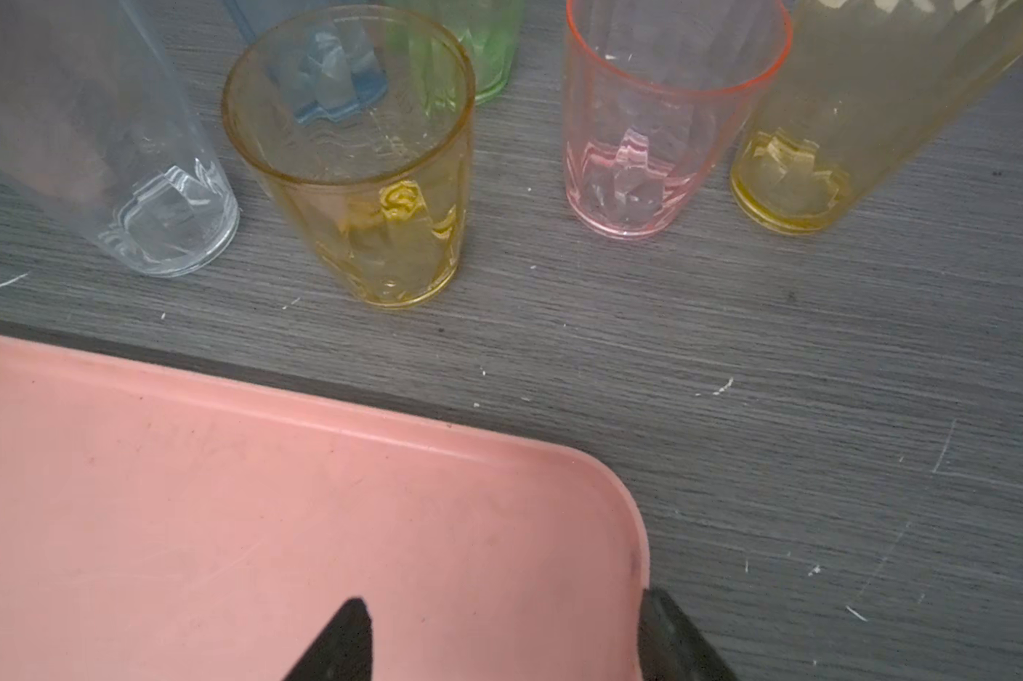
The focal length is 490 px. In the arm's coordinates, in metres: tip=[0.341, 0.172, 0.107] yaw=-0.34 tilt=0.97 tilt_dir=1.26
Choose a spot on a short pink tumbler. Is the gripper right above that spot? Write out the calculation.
Short pink tumbler: pixel (636, 95)
Spot straight below the gripper: (511, 613)
Error right in the picture ≈ 0.048 m
Error up in the picture ≈ 0.150 m
Picture right, in the arm's axes = (cos(yaw), sin(yaw)) = (cos(-0.34), sin(-0.34)) = (0.943, -0.333)
Picture up, in the arm's axes = (-sin(yaw), cos(yaw)) = (0.333, 0.943)
Move = error right · picture right + error up · picture up = 0.048 · (0.943, -0.333) + 0.150 · (0.333, 0.943) = (0.095, 0.125) m
New position = tip + move = (0.341, 0.172) + (0.095, 0.125) = (0.436, 0.297) m
Length of the move = √(0.095² + 0.125²) = 0.157 m
Lined up (within 0.02 m)? 0.157 ≥ 0.02, so no
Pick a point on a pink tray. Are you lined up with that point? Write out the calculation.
Pink tray: pixel (112, 531)
Spot straight below the gripper: (511, 613)
Error right in the picture ≈ -0.153 m
Error up in the picture ≈ 0.027 m
Picture right, in the arm's axes = (cos(yaw), sin(yaw)) = (cos(-0.34), sin(-0.34)) = (0.943, -0.333)
Picture up, in the arm's axes = (-sin(yaw), cos(yaw)) = (0.333, 0.943)
Move = error right · picture right + error up · picture up = -0.153 · (0.943, -0.333) + 0.027 · (0.333, 0.943) = (-0.135, 0.076) m
New position = tip + move = (0.341, 0.172) + (-0.135, 0.076) = (0.206, 0.248) m
Length of the move = √((-0.135)² + 0.076²) = 0.155 m
Lined up (within 0.02 m)? 0.155 ≥ 0.02, so no
